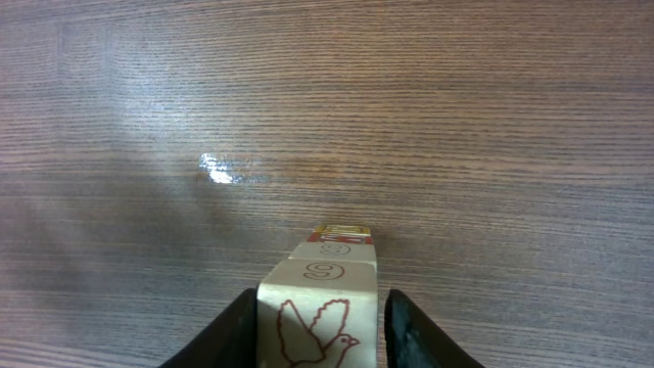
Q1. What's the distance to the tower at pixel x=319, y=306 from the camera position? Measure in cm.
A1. 8.0

